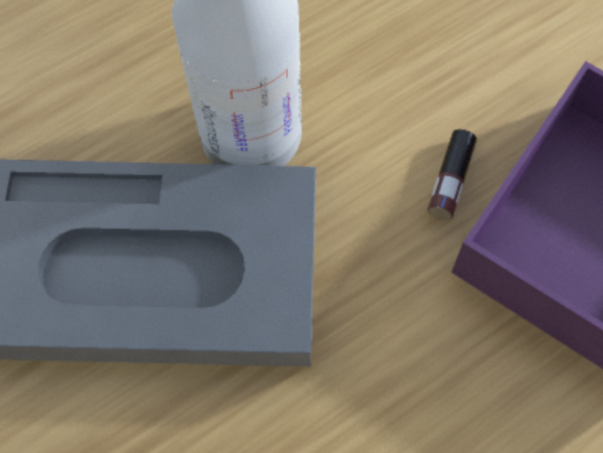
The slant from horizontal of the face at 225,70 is 90 deg.
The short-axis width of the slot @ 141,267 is 4.1 cm.
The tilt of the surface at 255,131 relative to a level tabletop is 90 deg.
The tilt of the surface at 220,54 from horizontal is 66 deg.
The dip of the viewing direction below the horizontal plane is 68 deg.
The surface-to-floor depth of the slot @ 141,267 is 1.0 cm.
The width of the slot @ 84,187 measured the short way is 1.7 cm.
